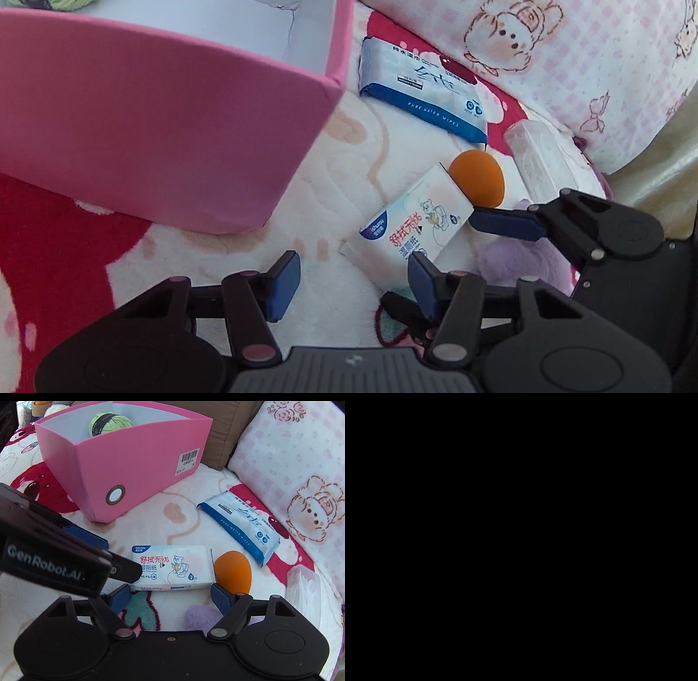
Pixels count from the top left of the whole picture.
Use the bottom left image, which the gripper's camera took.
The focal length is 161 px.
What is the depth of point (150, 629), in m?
0.132
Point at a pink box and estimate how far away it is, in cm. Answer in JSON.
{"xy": [134, 461], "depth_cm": 14.2}
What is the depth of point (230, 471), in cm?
30.3
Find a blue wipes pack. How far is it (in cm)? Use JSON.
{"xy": [239, 526], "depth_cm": 19.5}
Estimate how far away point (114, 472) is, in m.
0.135
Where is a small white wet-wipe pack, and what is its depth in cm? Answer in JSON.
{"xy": [170, 567], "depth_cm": 15.1}
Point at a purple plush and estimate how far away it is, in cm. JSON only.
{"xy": [198, 618], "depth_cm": 11.9}
